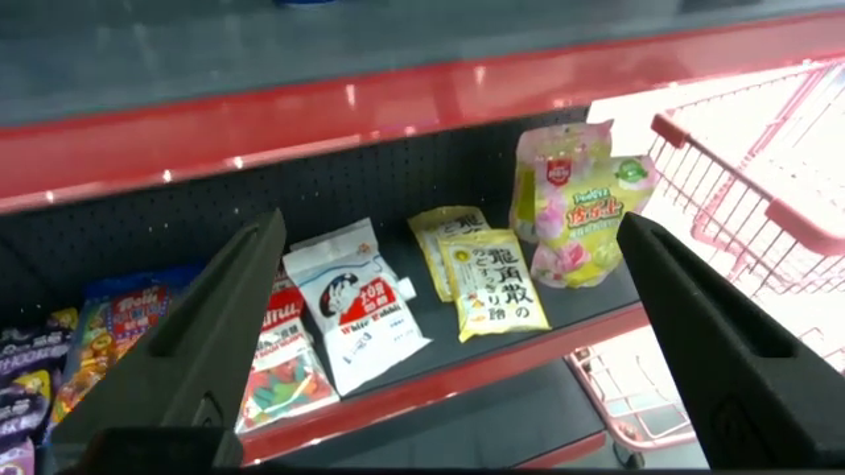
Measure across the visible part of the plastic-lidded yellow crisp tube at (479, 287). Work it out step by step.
Real size ≈ 12.3 cm
Edges: (452, 293), (528, 277)
Size in the image = √((528 - 452)² + (293 - 277)²) = 78 px
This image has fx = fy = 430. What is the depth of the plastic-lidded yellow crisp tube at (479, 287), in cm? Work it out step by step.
Distance from the camera = focal length · real size / size in the image = 430 · 12.3 / 78 = 67.8 cm
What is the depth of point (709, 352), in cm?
8.5
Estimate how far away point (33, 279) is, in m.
0.60
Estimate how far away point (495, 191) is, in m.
0.80
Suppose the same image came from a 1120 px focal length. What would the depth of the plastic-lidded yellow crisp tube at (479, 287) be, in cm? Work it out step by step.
Distance from the camera = focal length · real size / size in the image = 1120 · 12.3 / 78 = 176.6 cm
